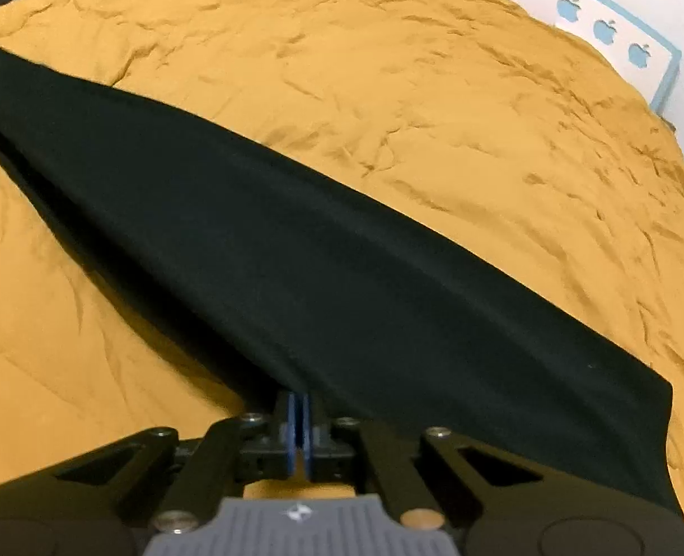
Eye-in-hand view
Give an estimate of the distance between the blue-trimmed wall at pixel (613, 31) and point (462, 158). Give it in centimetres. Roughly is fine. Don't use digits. One hundred thirty-nine centimetres.
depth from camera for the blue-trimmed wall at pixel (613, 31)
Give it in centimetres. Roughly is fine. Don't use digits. One hundred fifteen centimetres.
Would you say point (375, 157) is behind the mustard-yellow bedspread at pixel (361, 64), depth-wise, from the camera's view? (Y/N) N.
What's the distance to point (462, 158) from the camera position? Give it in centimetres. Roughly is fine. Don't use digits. Forty-seven centimetres.
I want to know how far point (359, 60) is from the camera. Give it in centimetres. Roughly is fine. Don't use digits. Sixty-five centimetres.
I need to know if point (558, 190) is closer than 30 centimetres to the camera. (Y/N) N.
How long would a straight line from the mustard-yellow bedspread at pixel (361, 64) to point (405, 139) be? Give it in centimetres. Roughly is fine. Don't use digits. Twenty-five centimetres.
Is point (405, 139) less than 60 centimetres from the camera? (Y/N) Y.
